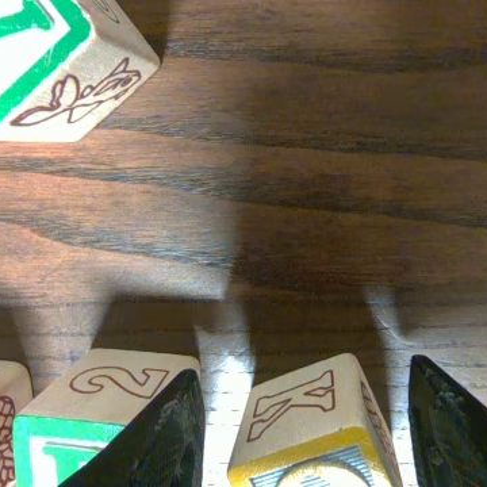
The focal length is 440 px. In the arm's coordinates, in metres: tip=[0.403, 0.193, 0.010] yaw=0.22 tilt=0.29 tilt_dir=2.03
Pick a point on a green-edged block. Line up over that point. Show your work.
Green-edged block: at (56, 441)
Spot straight below the gripper: (292, 402)
Gap right in the picture ≈ -0.046 m
Gap up in the picture ≈ -0.004 m
Picture right, in the arm's axes = (cos(yaw), sin(yaw)) = (cos(0.22), sin(0.22)) = (0.976, 0.218)
Picture up, in the arm's axes = (-sin(yaw), cos(yaw)) = (-0.218, 0.976)
Move = gap right · picture right + gap up · picture up = -0.046 · (0.976, 0.218) + (-0.004) · (-0.218, 0.976) = (-0.044, -0.014) m
Goal = tip + move = (0.403, 0.193) + (-0.044, -0.014) = (0.359, 0.179) m
Length of the move = √((-0.044)² + (-0.014)²) = 0.046 m
Lined up before the move (within 0.02 m)? 0.046 ≥ 0.02, so no
